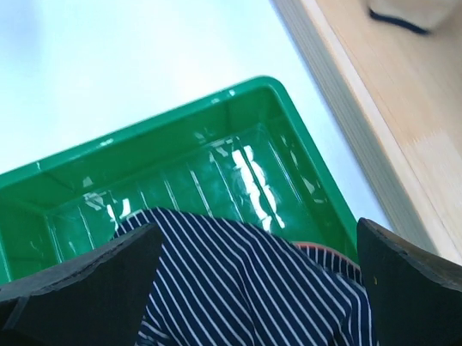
Would lining up on the green tray at <232, 154> mean heading right? True or false?
=> false
Approach-axis distance from fingertips to the green tray at <232, 154>, please. Tell me briefly.
=> 14.9 centimeters forward.
What lateral correction lines the TCP up with the cloth at <249, 311>? Tell me briefly.
=> For the cloth at <249, 311>: 0.7 centimeters to the left.
